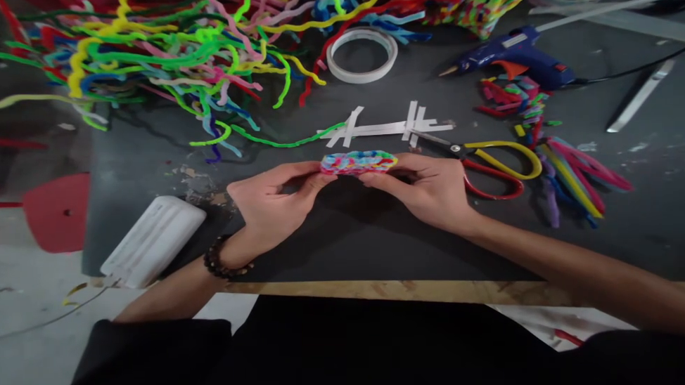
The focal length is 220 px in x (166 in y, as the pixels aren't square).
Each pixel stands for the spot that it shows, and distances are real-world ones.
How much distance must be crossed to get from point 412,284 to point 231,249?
0.744ft

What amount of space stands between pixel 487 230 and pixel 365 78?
276mm

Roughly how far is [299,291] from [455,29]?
0.502 metres

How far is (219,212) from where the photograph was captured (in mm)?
301

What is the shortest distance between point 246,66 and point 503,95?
1.057 feet

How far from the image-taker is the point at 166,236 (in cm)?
27.6

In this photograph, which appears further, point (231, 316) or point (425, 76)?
point (231, 316)

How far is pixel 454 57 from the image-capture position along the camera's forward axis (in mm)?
278

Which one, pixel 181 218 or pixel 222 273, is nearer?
pixel 222 273

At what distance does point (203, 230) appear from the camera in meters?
0.305

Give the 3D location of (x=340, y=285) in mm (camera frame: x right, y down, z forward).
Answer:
(-3, 157, 303)

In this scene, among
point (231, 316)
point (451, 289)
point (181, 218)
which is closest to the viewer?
point (181, 218)

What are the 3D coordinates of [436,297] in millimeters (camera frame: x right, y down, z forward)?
(116, 172, 304)

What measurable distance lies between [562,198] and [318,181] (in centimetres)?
29.2

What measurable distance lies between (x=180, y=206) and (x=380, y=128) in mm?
289

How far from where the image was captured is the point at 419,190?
22.2 centimetres

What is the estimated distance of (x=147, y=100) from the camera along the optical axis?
0.952 ft

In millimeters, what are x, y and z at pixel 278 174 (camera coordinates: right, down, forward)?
(-60, -23, 202)

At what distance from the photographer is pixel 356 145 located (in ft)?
0.953

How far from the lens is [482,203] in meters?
0.291

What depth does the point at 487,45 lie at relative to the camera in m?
0.252

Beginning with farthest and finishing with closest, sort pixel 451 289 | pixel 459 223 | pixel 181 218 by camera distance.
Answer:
pixel 451 289, pixel 181 218, pixel 459 223
